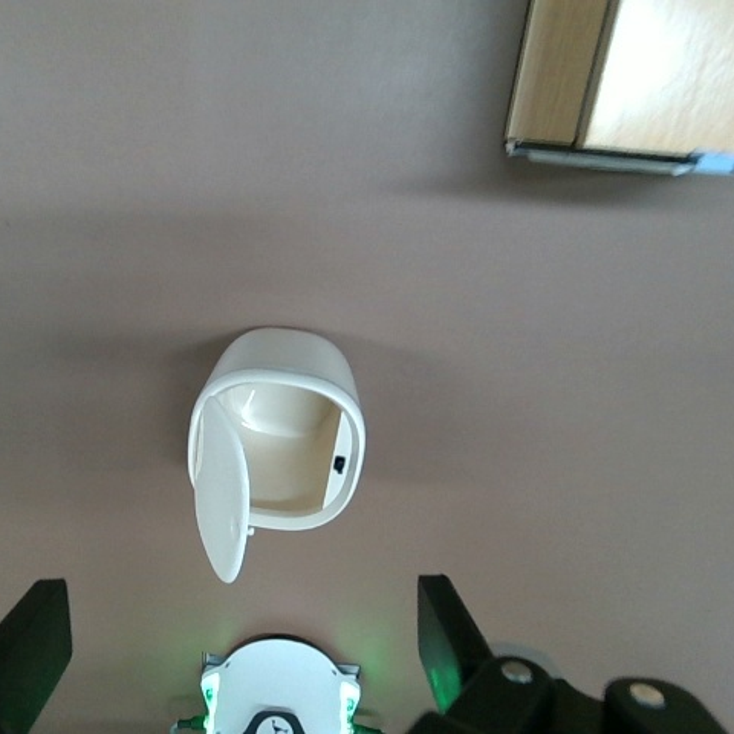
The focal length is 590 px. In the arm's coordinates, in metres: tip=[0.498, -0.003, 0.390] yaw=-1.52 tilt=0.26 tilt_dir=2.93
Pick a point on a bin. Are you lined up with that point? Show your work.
Bin: pixel (280, 435)
Where the gripper would land: (306, 265)
Offset right in the picture ≈ -0.022 m
Offset up in the picture ≈ -0.143 m
Picture right, in the arm's axes = (cos(yaw), sin(yaw)) = (cos(-1.52), sin(-1.52)) = (0.051, -0.999)
Picture up, in the arm's axes = (-sin(yaw), cos(yaw)) = (0.999, 0.051)
Move = offset right × picture right + offset up × picture up = -0.022 × (0.051, -0.999) + (-0.143) × (0.999, 0.051) = (-0.144, 0.015) m
Target = tip + move = (0.498, -0.003) + (-0.144, 0.015) = (0.354, 0.012) m
Length of the move = √((-0.144)² + 0.015²) = 0.145 m
Lined up (within 0.02 m)? 0.145 ≥ 0.02, so no
